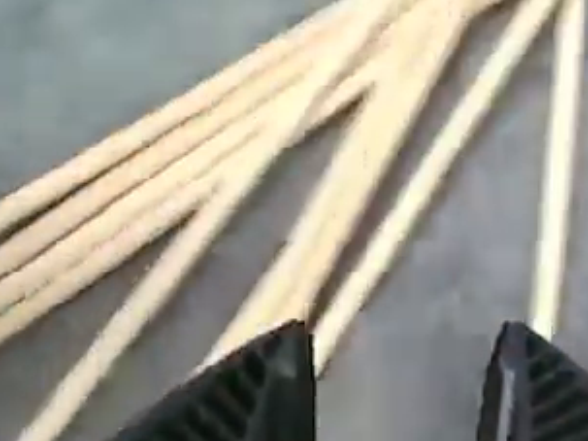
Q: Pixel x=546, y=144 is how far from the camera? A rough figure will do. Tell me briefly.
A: Depth: 22 cm.
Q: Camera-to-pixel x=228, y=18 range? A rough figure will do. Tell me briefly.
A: Maybe 22 cm.
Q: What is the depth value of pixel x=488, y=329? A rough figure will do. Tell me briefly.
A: About 21 cm.
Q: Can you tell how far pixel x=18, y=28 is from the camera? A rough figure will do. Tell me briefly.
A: Estimated at 21 cm.
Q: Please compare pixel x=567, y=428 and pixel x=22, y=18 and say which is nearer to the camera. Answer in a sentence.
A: It's pixel x=567, y=428.
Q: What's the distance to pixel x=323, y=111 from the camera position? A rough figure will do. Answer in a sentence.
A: I'd say 22 cm.
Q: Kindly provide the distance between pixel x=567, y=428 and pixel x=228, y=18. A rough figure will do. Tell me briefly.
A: Roughly 15 cm.
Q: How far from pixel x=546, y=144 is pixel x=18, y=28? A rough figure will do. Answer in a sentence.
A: I'd say 13 cm.
